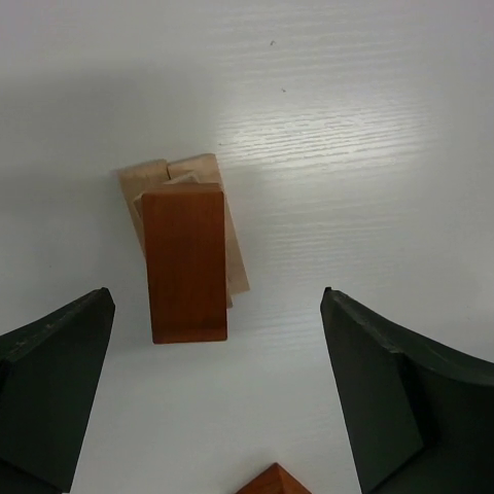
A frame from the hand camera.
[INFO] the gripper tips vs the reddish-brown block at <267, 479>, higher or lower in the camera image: higher
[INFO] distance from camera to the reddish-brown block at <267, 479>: 261 millimetres
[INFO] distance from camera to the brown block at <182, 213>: 146 millimetres
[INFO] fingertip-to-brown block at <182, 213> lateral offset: left 11 millimetres
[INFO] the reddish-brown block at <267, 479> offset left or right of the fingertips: right 28 millimetres
